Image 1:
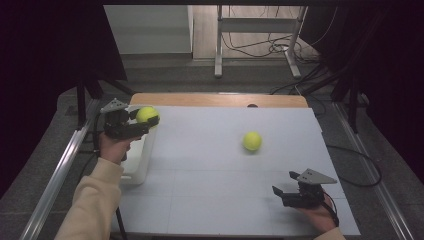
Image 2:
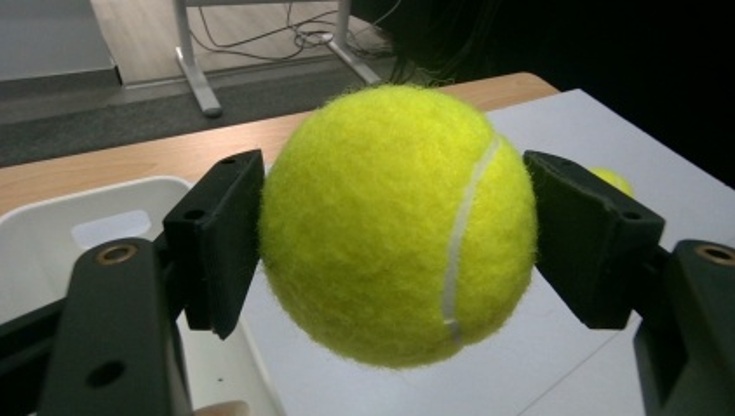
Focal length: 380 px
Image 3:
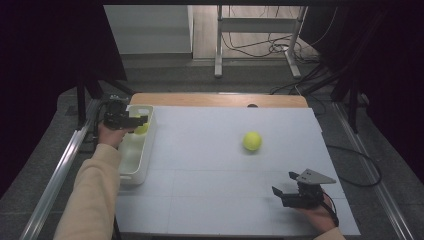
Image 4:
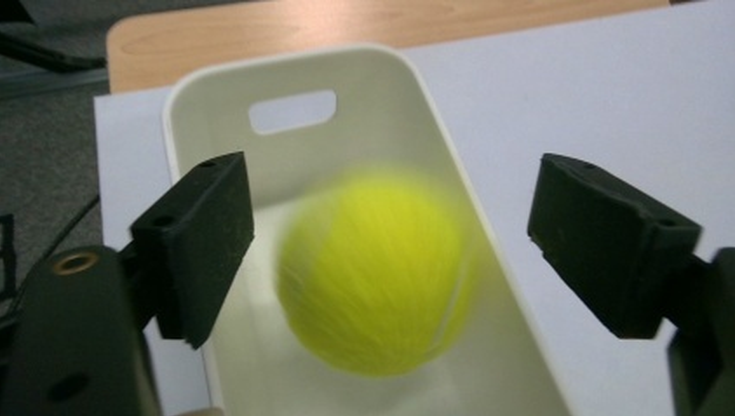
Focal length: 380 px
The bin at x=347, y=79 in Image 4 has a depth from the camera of 0.165 metres.
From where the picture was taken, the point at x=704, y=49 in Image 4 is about 0.331 metres away.
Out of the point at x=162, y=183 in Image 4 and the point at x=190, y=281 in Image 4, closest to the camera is the point at x=190, y=281 in Image 4.
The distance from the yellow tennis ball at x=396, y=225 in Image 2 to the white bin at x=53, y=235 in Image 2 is 0.231 metres.
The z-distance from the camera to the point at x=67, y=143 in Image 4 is 0.976 metres.
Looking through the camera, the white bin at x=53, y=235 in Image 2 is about 0.213 metres away.
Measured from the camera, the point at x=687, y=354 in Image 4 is 0.066 metres away.
